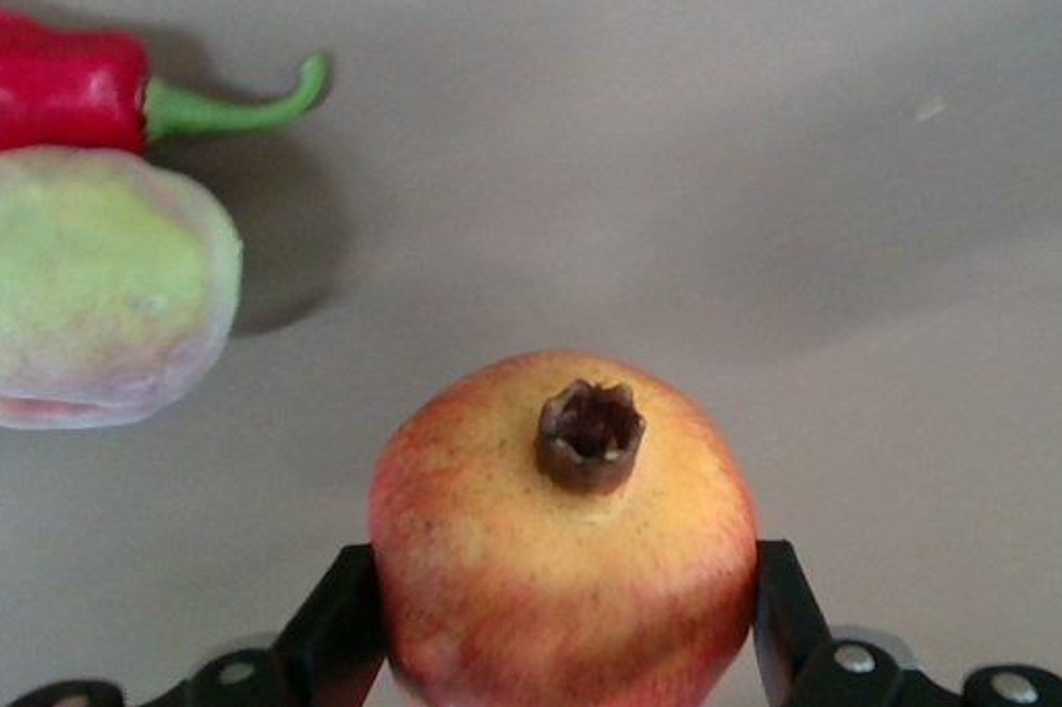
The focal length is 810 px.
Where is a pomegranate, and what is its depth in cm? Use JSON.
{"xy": [563, 511], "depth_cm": 12.4}
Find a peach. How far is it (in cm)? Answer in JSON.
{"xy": [98, 262], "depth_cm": 19.2}
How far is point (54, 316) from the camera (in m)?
0.188
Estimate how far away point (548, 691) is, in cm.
11.5
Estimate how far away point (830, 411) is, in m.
0.306
